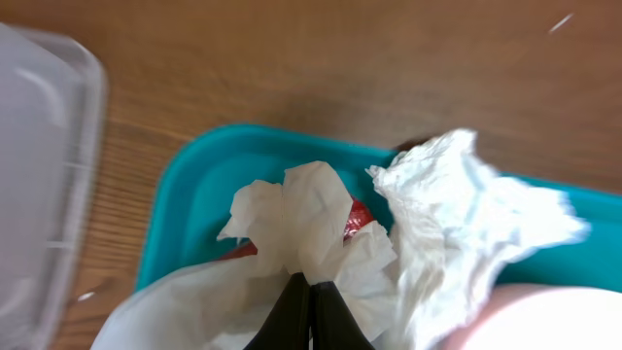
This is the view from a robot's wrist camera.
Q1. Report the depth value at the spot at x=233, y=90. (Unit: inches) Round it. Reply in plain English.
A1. The camera is 7in from the spot at x=233, y=90.

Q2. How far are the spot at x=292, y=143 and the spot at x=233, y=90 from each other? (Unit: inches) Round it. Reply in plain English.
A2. Approximately 2in.

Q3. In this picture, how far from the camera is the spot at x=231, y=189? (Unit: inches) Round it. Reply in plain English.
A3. Depth: 7in.

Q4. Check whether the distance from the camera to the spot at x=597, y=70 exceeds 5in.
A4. yes

